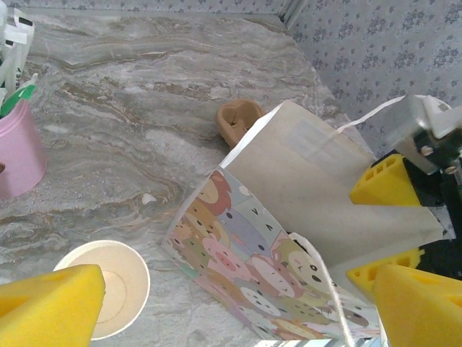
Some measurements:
Would a 0.3 m advance of the TCP along its approach vector fall short of the paper cup at pixel column 125, row 272? Yes or no? No
how far is the pink cup at pixel column 23, row 159 in front of gripper along the direction its pointing
In m, please. Just the number. 0.236
Where does the pink cup at pixel column 23, row 159 sit, left or right, with respect to the gripper? left
